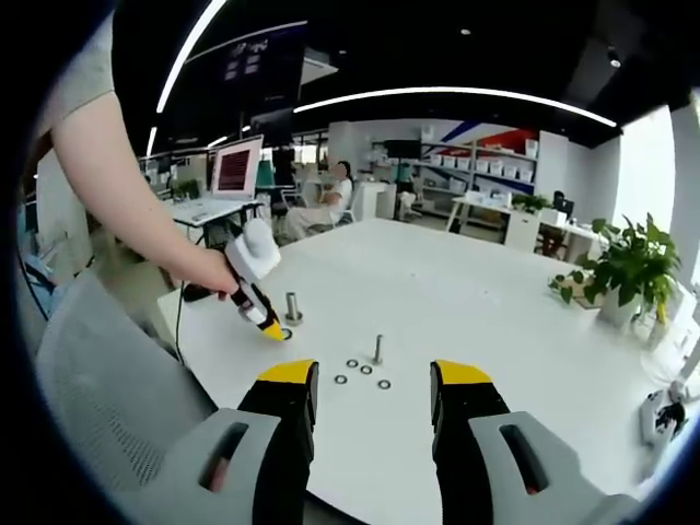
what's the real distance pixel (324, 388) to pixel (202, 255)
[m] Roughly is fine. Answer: Close to 0.25 metres.
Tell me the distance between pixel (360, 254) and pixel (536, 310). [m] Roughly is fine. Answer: Looks like 0.58 metres.
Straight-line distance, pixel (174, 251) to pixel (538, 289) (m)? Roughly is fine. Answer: It's about 0.88 metres.
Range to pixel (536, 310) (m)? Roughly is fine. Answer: Somewhere near 0.48 metres.
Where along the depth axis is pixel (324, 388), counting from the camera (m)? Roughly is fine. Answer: It's about 0.29 metres away.
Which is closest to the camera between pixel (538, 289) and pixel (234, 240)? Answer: Pixel (234, 240).
